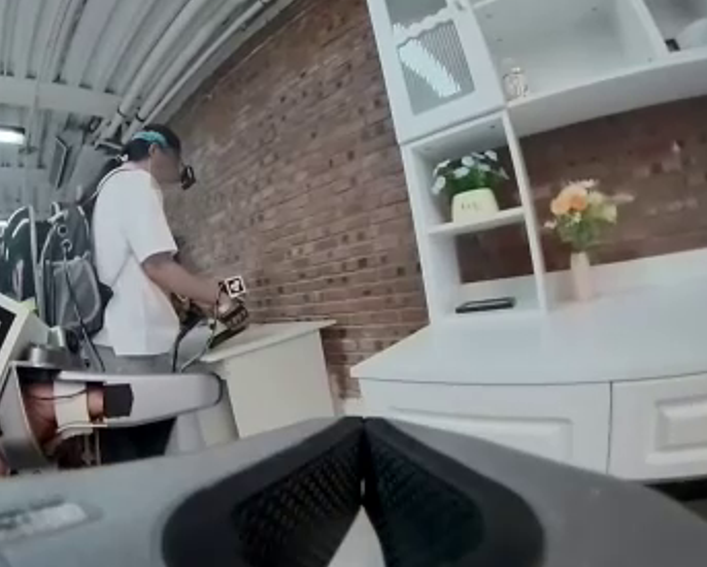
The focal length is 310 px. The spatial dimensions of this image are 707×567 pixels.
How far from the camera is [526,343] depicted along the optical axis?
1.606ft

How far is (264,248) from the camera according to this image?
163.6cm

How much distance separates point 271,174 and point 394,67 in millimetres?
965

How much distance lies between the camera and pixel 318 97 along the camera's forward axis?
132.6cm

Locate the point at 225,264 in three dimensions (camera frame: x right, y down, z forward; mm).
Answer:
(-803, -110, 1879)

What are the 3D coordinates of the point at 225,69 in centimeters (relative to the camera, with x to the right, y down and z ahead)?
(-88.4, -144.1, 175.8)

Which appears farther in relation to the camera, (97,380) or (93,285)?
(93,285)

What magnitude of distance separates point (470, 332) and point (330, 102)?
47.25 inches

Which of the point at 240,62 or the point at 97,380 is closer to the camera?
the point at 97,380

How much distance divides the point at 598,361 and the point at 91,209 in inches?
48.13

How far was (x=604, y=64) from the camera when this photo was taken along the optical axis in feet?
2.048

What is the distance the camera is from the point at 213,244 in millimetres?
1946

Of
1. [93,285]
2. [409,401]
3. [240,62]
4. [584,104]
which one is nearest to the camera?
[409,401]

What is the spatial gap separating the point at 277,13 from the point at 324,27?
48.4cm

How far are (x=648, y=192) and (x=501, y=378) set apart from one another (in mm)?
820

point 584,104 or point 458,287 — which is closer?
point 584,104

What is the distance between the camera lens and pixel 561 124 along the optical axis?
28.97 inches

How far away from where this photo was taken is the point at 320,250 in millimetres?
1411

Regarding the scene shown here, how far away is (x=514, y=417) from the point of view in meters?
0.380

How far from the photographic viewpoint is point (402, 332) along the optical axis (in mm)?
1215

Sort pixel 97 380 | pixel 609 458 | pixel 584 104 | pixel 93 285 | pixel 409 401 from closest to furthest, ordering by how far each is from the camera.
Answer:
pixel 97 380 < pixel 609 458 < pixel 409 401 < pixel 584 104 < pixel 93 285

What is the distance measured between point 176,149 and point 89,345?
2.247 feet

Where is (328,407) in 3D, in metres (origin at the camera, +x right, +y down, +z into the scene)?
(-0.108, 0.535, 1.304)
